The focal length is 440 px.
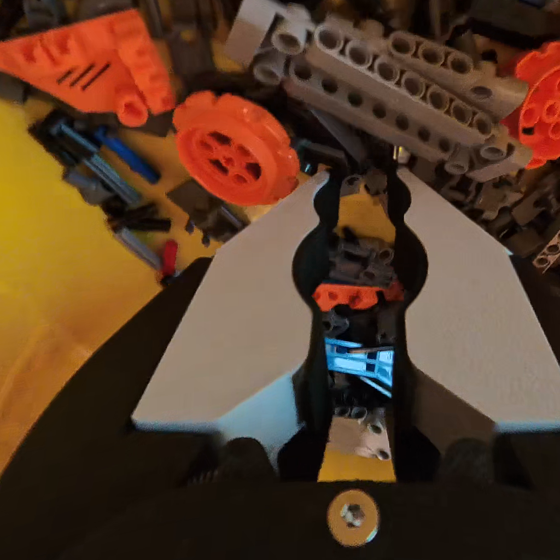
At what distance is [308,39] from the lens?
99mm

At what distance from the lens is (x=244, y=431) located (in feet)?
0.237

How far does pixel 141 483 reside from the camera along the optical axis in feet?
0.219

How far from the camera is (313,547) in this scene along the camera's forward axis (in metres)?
0.053

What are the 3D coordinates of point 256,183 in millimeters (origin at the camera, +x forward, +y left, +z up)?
(126, 5, 29)

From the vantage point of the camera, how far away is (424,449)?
197 mm

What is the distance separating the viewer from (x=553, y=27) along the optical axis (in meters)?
0.112

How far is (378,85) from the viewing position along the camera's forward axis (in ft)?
0.335

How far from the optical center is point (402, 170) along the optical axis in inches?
4.63

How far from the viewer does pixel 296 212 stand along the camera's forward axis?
0.110 metres

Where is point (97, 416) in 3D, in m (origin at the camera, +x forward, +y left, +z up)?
(0.076, 0.025, -0.019)
